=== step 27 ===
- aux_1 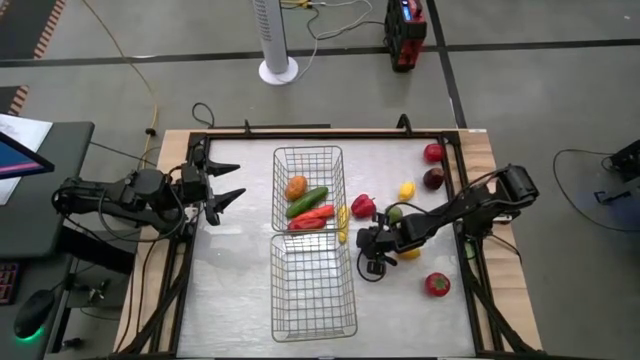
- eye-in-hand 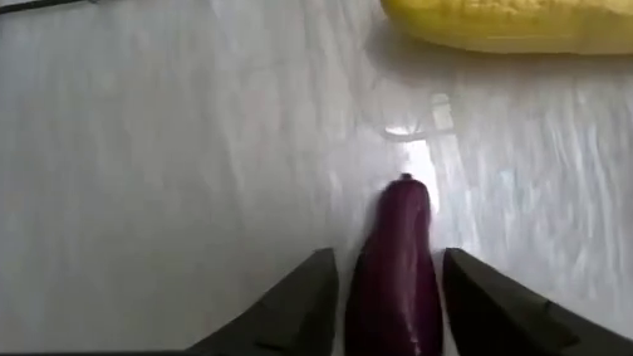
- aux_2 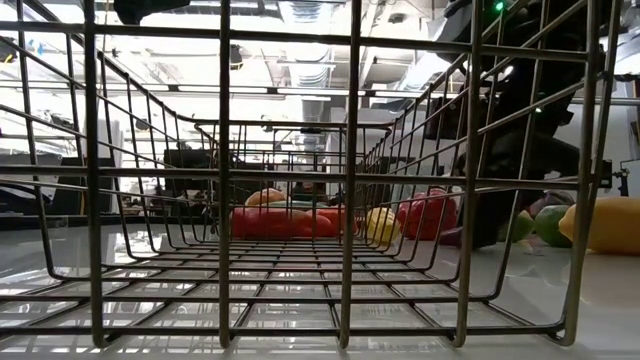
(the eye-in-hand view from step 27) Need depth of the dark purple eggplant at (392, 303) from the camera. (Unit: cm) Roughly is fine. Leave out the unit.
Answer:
9
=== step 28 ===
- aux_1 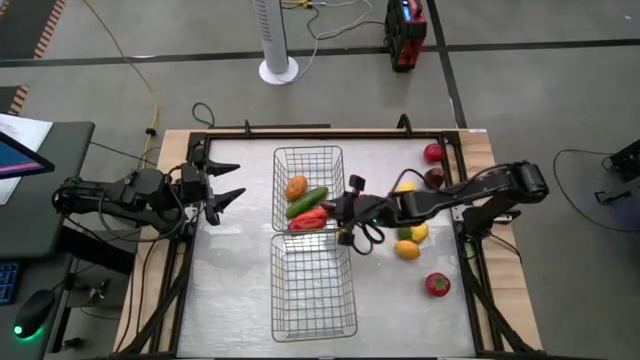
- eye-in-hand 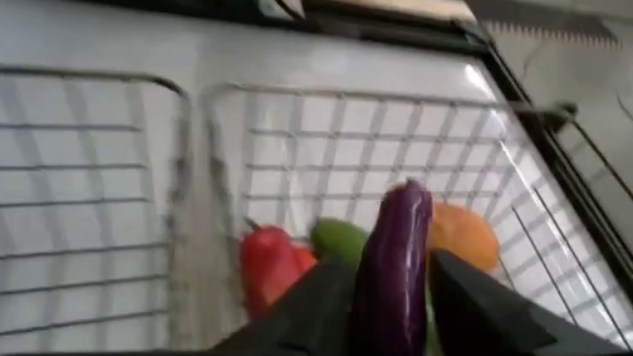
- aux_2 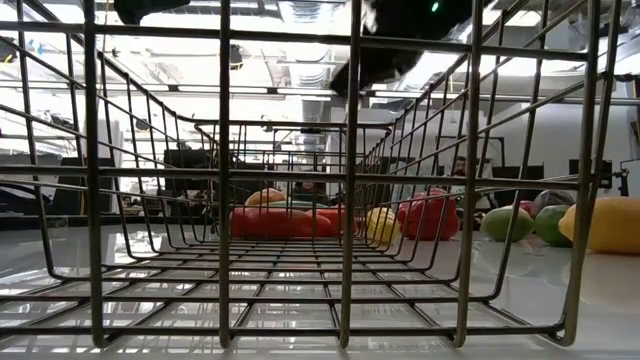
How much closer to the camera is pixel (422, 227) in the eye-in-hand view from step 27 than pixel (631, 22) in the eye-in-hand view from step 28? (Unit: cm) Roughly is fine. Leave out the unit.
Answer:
310
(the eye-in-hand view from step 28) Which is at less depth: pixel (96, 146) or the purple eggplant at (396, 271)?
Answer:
purple eggplant at (396, 271)
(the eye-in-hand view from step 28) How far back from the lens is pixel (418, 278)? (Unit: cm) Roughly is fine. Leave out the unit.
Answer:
9
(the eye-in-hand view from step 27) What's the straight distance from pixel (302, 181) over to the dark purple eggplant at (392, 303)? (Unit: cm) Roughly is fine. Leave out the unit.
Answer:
4
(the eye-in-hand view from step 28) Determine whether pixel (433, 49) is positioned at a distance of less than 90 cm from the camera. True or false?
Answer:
True
